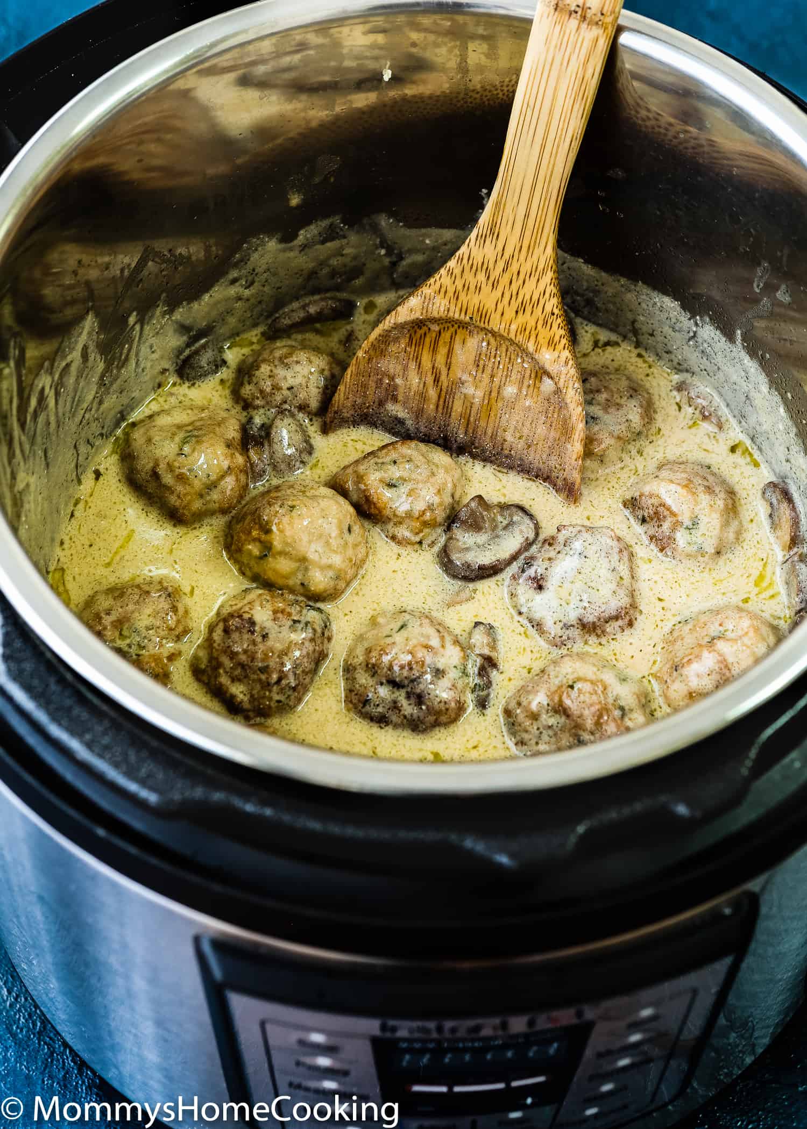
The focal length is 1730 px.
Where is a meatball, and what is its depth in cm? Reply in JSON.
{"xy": [573, 706], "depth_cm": 45.0}
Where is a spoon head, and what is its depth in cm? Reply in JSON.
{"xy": [470, 397], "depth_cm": 52.5}
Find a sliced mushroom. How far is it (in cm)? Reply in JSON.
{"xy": [486, 538], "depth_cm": 50.8}
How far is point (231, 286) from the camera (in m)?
0.55
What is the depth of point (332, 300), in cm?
57.4
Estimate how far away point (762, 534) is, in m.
0.52
